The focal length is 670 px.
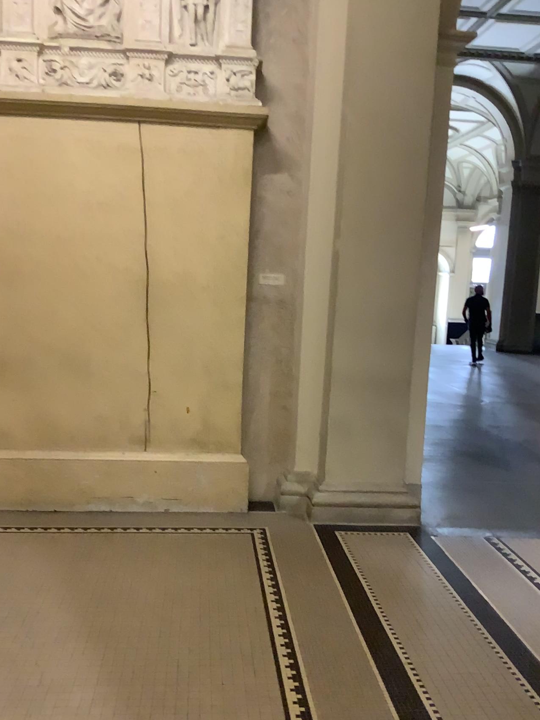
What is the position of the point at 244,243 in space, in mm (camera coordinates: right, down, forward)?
(-173, -800, 4628)

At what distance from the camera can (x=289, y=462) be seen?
4803 millimetres

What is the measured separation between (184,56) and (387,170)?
1.49 meters

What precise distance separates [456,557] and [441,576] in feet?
1.04

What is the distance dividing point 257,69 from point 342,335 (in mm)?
1869

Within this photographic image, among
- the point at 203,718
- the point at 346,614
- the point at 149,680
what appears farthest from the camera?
the point at 346,614

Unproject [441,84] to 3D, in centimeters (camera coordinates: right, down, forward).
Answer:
(108, -174, 429)

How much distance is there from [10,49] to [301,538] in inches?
140

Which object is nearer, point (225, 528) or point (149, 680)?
point (149, 680)

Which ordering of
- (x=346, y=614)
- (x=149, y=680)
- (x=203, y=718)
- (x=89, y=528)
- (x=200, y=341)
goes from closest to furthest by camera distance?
1. (x=203, y=718)
2. (x=149, y=680)
3. (x=346, y=614)
4. (x=89, y=528)
5. (x=200, y=341)

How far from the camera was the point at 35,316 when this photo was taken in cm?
435

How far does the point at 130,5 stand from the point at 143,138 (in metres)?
0.83

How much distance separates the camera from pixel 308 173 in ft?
14.9

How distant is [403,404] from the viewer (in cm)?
456

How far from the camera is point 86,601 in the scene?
10.7ft

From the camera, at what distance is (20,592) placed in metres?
3.32

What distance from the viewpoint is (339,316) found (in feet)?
14.6

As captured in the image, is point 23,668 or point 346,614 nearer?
point 23,668

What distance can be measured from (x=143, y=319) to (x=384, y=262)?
1.62m

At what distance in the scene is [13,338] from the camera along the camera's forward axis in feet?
14.3

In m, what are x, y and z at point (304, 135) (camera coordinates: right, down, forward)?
(0.24, -1.51, 4.54)

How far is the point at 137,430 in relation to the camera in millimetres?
4509

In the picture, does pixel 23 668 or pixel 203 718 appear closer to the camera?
pixel 203 718
